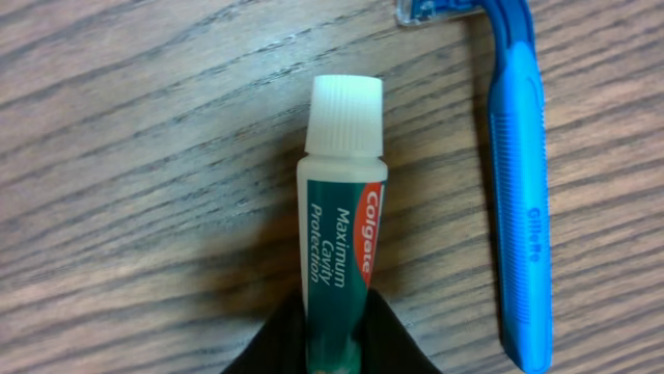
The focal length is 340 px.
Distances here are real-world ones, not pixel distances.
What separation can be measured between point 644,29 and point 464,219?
0.073 m

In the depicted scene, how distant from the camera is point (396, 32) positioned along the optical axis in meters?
0.089

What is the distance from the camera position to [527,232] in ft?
0.282

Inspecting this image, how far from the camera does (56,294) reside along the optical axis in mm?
94

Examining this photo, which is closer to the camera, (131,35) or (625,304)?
(131,35)

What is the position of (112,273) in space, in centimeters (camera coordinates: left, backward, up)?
(6.1, -9.4, -2.5)

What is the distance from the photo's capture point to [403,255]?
0.099m

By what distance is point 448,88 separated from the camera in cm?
9.2

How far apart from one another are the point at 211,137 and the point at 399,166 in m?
0.052

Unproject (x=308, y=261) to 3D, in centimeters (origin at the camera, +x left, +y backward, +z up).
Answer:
(0.5, -7.6, -1.7)

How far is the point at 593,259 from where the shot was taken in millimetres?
103

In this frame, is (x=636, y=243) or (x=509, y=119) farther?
(x=636, y=243)

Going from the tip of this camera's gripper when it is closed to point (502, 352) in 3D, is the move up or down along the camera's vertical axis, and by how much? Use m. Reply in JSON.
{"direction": "down", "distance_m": 0.018}

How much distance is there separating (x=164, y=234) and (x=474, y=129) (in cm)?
9.2

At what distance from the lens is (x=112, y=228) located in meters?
0.092

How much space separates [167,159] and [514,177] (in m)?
0.090

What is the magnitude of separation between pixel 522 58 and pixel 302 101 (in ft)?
0.176

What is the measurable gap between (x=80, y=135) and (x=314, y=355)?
0.269ft

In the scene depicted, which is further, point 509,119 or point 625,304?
point 625,304

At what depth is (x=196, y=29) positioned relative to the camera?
0.086m

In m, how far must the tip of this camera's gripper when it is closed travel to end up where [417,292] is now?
0.028

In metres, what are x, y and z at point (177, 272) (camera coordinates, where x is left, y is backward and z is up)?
(0.043, -0.095, -0.025)

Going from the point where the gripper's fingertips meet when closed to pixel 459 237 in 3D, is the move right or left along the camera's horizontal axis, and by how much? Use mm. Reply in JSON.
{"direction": "right", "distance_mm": 39}

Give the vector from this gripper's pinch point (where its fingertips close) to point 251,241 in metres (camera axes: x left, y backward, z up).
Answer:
(0.022, -0.001, 0.019)

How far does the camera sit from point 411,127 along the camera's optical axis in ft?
0.306
